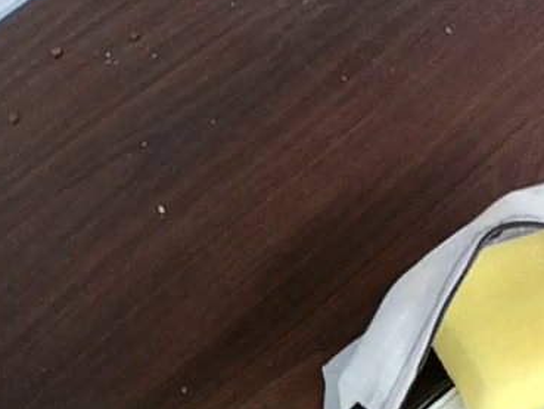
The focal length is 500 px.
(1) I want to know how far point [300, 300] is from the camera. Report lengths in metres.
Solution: 0.279 metres
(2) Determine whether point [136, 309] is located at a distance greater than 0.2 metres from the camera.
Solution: yes
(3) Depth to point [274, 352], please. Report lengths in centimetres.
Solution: 26.7 centimetres
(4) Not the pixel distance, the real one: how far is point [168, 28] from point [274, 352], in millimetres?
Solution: 269 millimetres
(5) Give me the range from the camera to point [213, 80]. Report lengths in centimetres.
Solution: 35.6 centimetres
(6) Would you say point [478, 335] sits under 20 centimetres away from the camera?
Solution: yes
